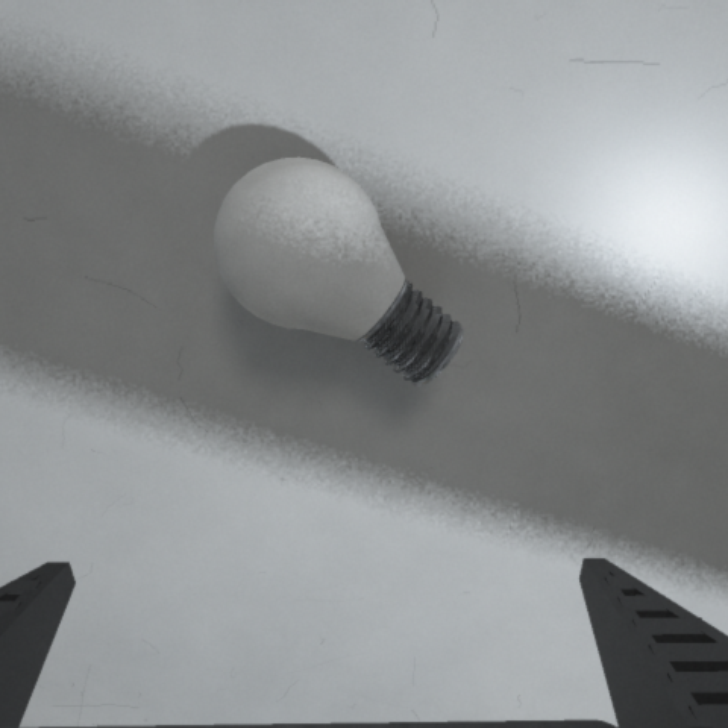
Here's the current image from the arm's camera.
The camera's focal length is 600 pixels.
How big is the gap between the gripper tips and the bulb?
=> Right now, the bulb is 3.1 inches from the gripper tips.
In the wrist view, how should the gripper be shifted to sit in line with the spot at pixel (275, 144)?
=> To aim the arm at the spot at pixel (275, 144), jog it 0.9 inches left and 2.7 inches up.
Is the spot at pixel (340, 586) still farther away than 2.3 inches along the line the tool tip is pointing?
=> yes
